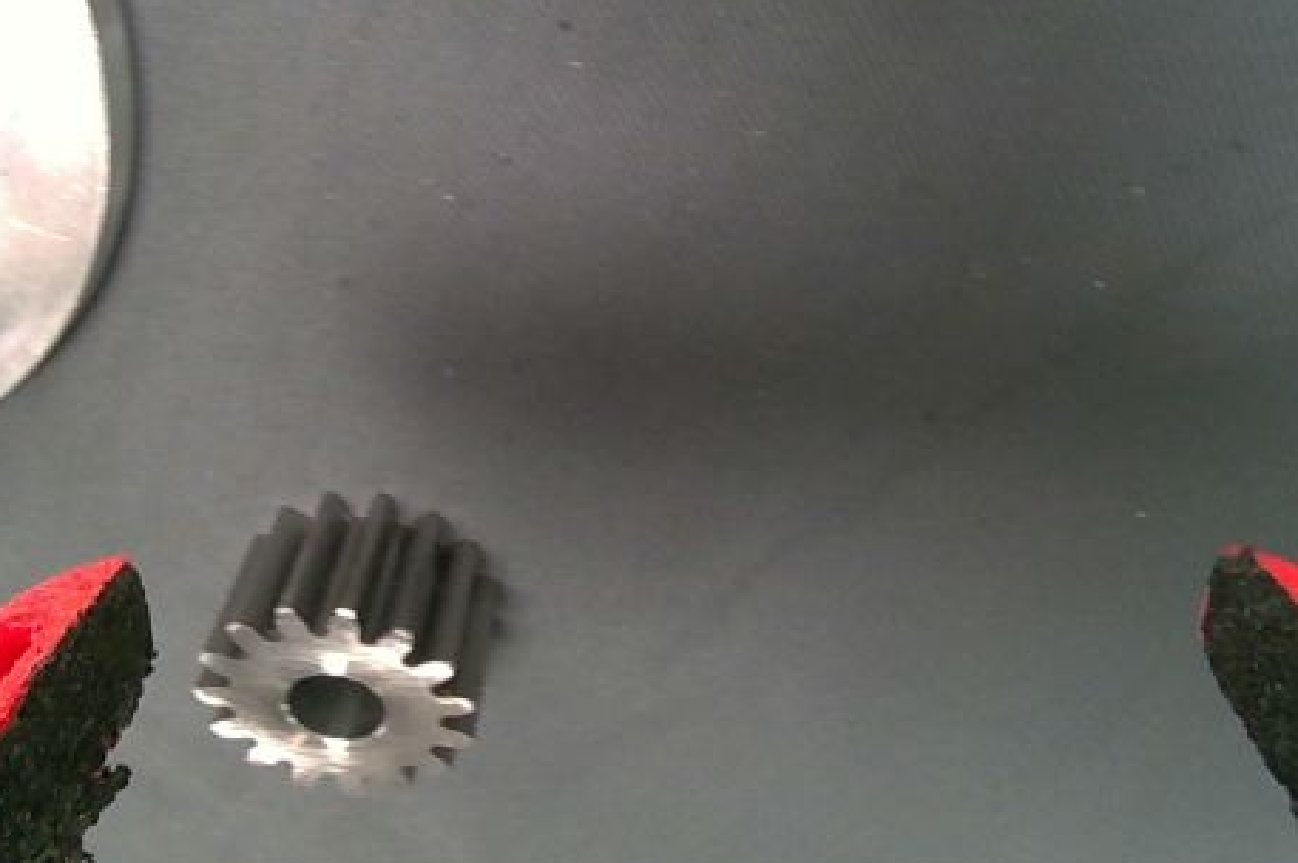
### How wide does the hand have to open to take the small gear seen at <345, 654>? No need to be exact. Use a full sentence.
The width of the small gear seen at <345, 654> is 4 centimeters.

